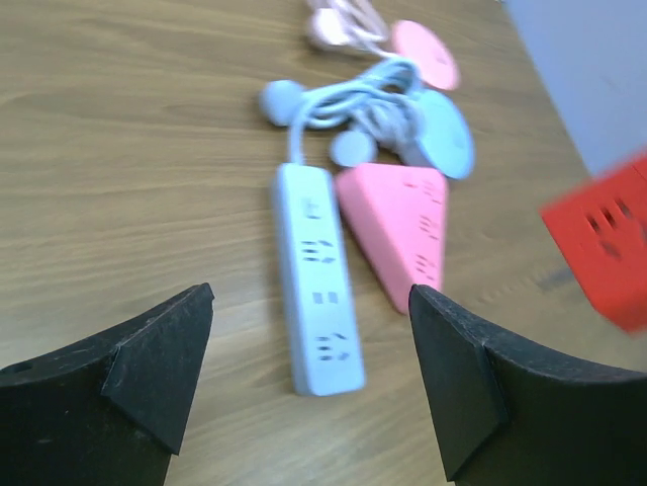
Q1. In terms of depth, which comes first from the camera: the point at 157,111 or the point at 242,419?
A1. the point at 242,419

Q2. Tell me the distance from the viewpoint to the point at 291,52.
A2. 399 millimetres

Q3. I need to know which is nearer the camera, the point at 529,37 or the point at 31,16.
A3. the point at 31,16

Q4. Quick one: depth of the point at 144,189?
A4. 271 millimetres

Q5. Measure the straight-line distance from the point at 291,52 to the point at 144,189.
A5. 223 millimetres

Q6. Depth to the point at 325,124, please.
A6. 361 millimetres

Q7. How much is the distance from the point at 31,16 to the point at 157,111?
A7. 100 millimetres

